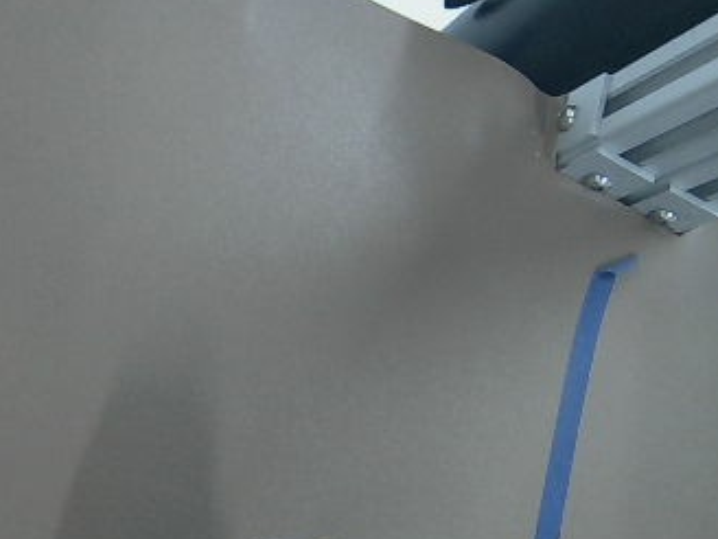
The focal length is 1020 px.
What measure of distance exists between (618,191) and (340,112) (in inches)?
4.49

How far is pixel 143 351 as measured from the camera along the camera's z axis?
11.90 inches

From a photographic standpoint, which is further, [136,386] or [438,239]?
[438,239]

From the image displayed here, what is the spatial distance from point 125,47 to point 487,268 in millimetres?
148

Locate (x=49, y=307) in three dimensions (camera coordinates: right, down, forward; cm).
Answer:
(-9.1, 1.1, 29.2)

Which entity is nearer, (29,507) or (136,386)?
(29,507)

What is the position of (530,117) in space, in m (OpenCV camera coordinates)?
(0.065, -0.058, 0.398)

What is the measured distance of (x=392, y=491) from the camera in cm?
33.2

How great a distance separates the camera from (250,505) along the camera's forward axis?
0.31m

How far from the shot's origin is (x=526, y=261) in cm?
38.1

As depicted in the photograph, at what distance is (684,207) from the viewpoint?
396mm

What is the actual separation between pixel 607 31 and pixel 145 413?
0.727 ft

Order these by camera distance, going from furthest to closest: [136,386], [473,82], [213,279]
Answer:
[473,82] > [213,279] > [136,386]

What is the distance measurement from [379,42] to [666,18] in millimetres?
100

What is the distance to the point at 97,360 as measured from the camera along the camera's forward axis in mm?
295

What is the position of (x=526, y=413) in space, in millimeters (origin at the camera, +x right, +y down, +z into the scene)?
(59, 51, 366)

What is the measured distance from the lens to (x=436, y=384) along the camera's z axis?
13.79 inches

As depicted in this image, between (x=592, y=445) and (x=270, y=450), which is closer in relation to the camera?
(x=270, y=450)

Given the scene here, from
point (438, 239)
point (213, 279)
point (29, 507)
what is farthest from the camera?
point (438, 239)

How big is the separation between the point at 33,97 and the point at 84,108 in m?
0.02

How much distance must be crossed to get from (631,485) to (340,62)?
7.33 inches

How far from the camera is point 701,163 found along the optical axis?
37.2 cm

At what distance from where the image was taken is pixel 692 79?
1.119 feet
